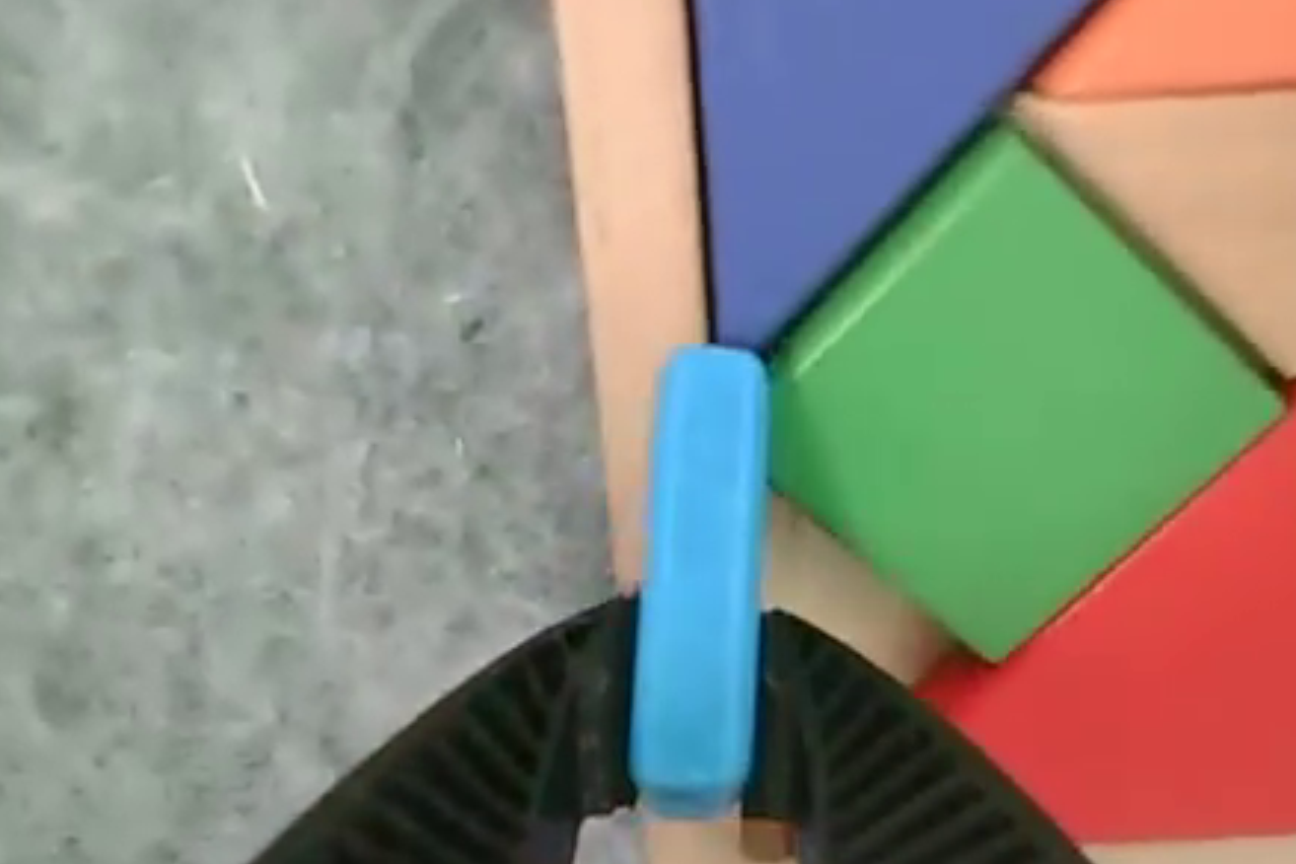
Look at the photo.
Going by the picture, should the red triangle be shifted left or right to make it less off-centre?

Left

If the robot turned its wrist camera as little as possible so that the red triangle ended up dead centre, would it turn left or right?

Right

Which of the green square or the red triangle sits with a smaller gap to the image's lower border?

The red triangle

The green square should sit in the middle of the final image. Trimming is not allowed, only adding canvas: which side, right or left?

Right

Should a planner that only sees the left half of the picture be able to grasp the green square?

No

